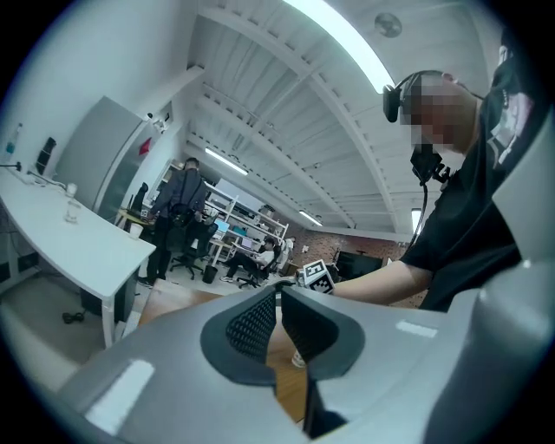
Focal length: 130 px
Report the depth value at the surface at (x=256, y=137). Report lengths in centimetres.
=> About 219.3 cm.
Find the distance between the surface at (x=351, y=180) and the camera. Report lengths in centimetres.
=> Roughly 241.4 cm from the viewpoint.
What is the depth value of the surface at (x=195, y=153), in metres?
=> 3.154 m from the camera.
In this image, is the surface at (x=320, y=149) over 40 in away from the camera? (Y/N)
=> Y.
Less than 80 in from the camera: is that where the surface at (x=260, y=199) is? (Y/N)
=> N.
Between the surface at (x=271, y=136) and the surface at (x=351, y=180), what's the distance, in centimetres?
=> Approximately 181.0 cm.
